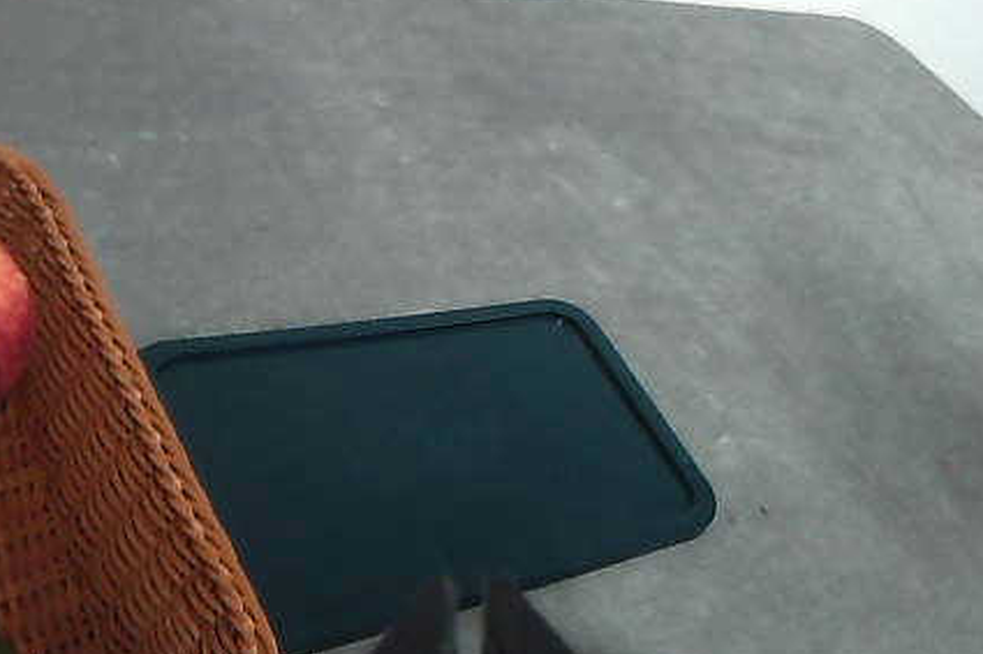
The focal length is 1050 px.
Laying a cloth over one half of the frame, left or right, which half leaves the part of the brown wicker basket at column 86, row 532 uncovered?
right

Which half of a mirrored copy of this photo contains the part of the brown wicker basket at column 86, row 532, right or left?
right

